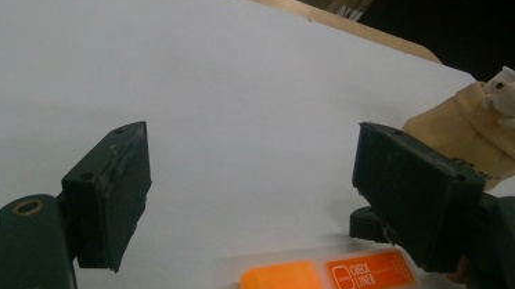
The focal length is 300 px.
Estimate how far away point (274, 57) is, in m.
0.295
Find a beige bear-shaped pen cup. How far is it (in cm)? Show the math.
Location: (464, 127)
Edge pixels: (456, 95), (503, 178)
Apparent size = sqrt((503 - 456)^2 + (178 - 95)^2) = 95 px
Real size ≈ 7.5 cm
Depth = focal length * real size / apparent size = 300 * 7.5 / 95 = 23.7 cm
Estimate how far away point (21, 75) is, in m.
0.165
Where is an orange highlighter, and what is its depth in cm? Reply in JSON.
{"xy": [367, 277], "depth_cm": 15.6}
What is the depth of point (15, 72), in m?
0.165
